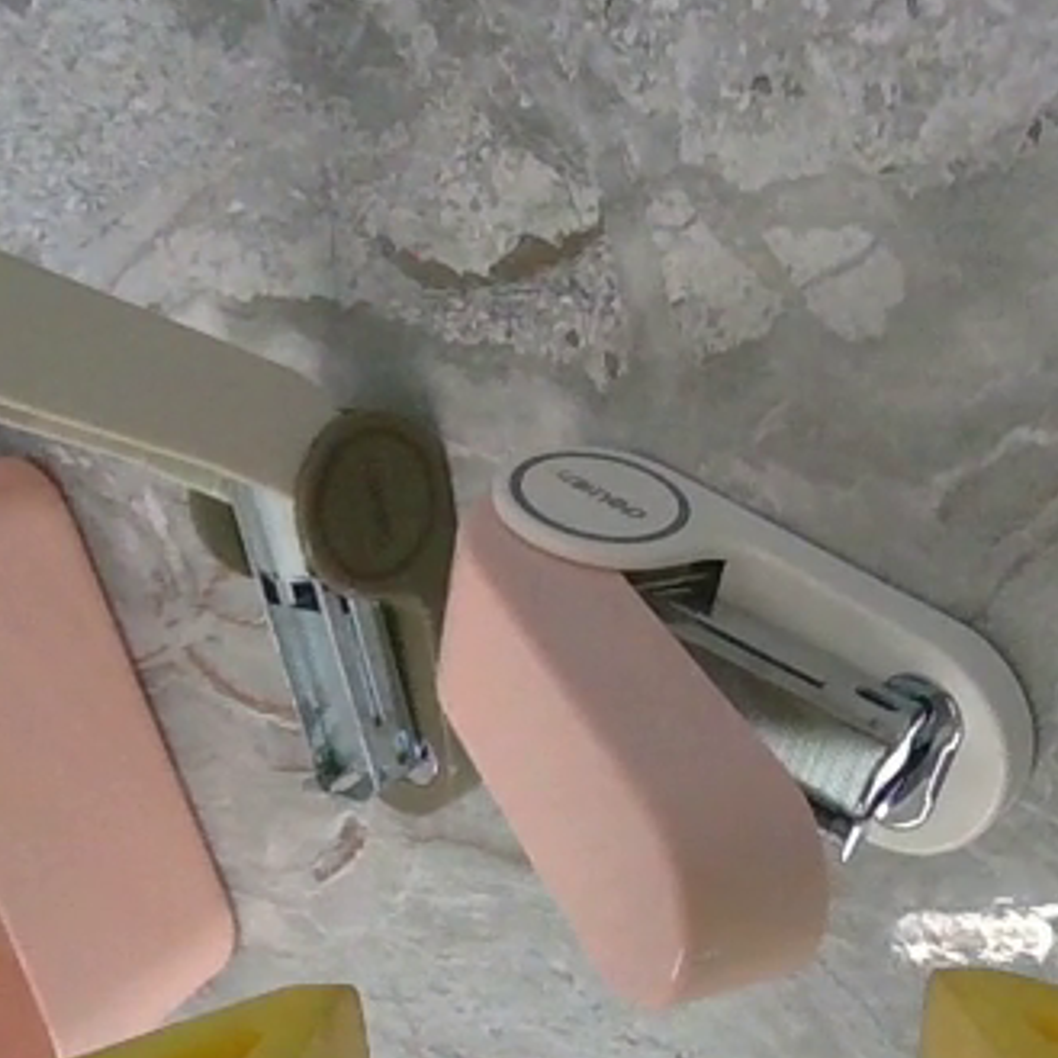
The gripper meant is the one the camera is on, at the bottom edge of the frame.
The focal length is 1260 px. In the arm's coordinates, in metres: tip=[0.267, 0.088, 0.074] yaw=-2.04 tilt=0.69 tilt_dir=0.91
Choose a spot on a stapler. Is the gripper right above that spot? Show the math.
Stapler: pixel (696, 705)
Where the gripper would land: (764, 935)
Error right in the image: about -0.014 m
Error up in the image: about 0.013 m
Image right, in the arm's axes = (cos(yaw), sin(yaw)) = (cos(-2.04), sin(-2.04)) = (-0.452, -0.892)
Image up, in the arm's axes = (-sin(yaw), cos(yaw)) = (0.892, -0.452)
Move = error right * image right + error up * image up = -0.014 * (-0.452, -0.892) + 0.013 * (0.892, -0.452) = (0.018, 0.007) m
Goal = tip + move = (0.267, 0.088) + (0.018, 0.007) = (0.285, 0.095) m
Length of the move = sqrt(0.018^2 + 0.007^2) = 0.019 m
Lined up (within 0.02 m)? 0.019 < 0.02, so yes
